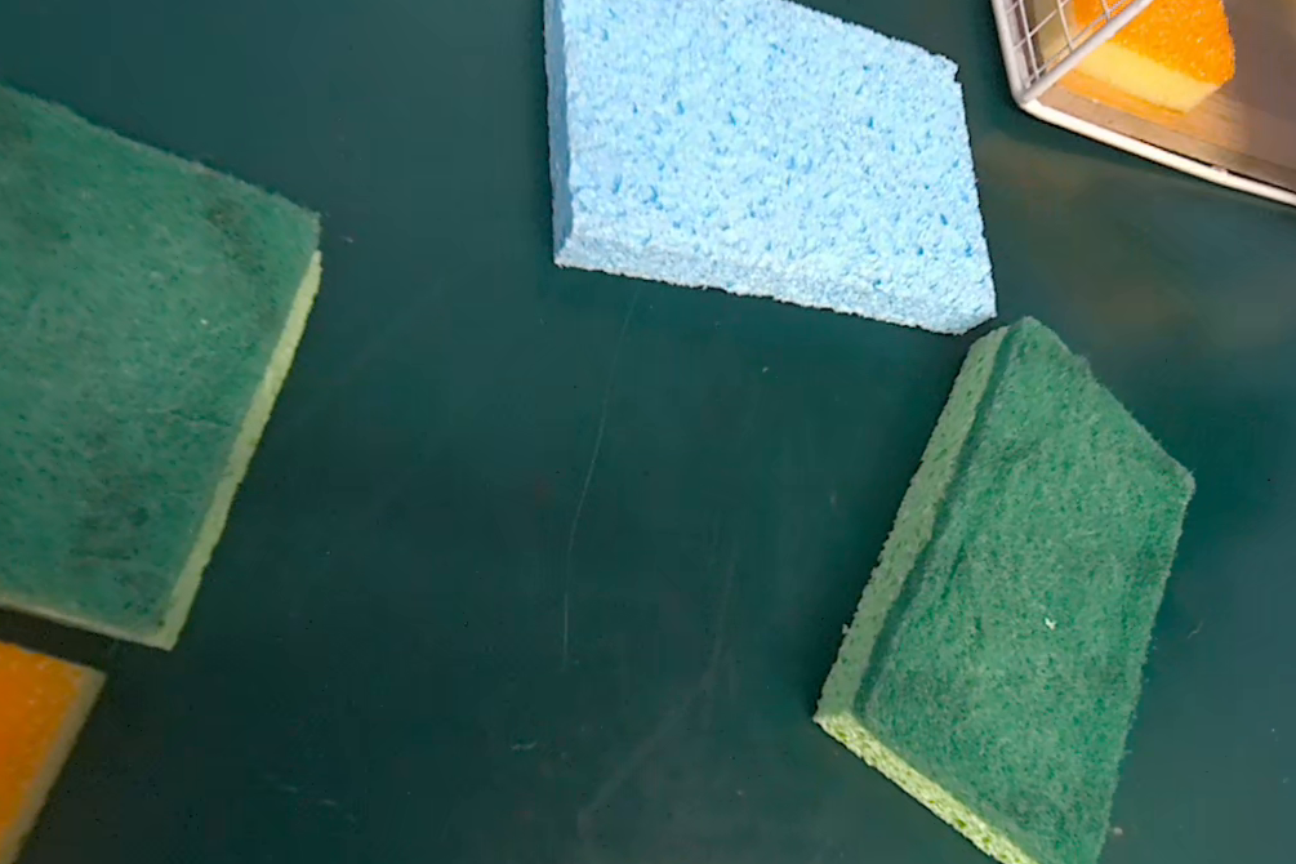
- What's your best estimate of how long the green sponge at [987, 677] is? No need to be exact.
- 109 millimeters
